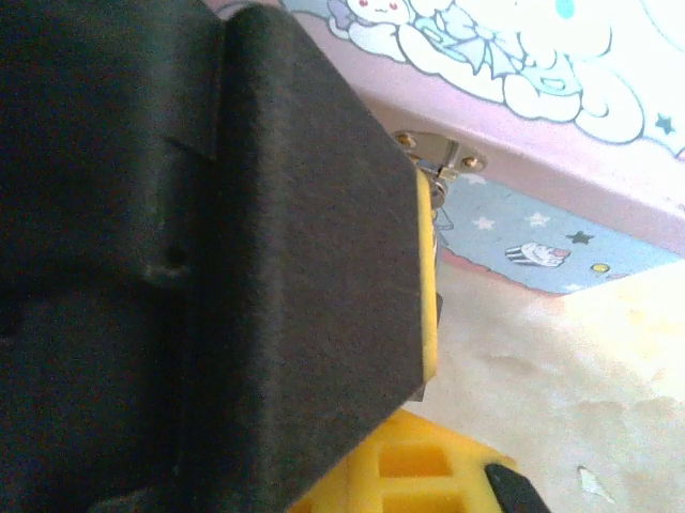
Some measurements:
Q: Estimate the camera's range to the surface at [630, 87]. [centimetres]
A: 9.6 centimeters
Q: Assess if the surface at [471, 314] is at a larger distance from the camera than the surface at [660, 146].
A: yes
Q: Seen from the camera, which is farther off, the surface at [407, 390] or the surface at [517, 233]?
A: the surface at [517, 233]
